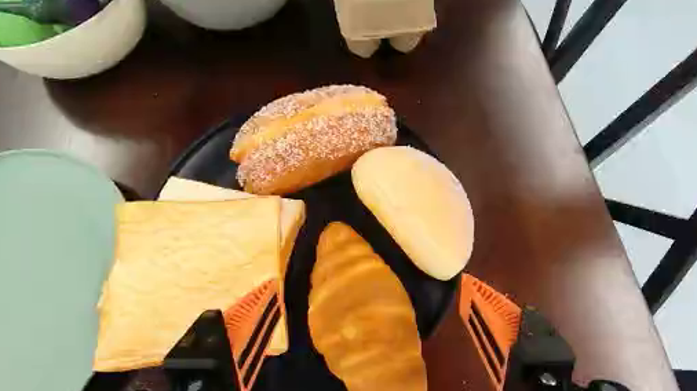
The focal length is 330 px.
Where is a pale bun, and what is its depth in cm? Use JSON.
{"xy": [409, 190], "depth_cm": 22.7}
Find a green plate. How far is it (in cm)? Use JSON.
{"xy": [18, 222], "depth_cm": 27.2}
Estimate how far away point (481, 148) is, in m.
0.31
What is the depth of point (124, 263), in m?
0.21
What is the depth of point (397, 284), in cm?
21.3
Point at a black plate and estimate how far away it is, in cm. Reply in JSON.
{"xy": [294, 379], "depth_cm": 22.7}
